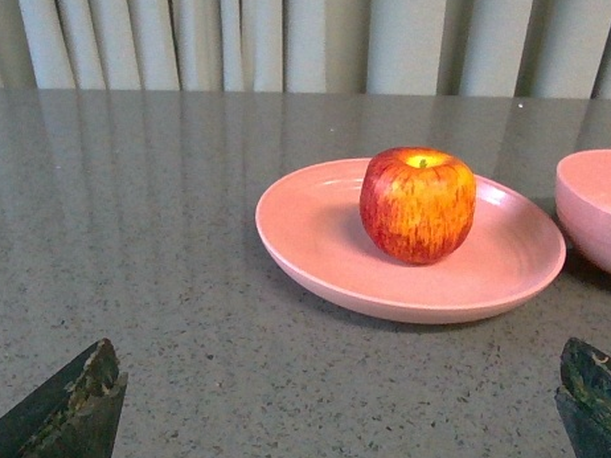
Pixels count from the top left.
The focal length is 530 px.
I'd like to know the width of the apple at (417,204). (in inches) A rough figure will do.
3 inches

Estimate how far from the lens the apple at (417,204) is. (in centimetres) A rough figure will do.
30 centimetres

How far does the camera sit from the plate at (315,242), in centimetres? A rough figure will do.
36 centimetres

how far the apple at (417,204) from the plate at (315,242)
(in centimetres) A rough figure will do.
8 centimetres

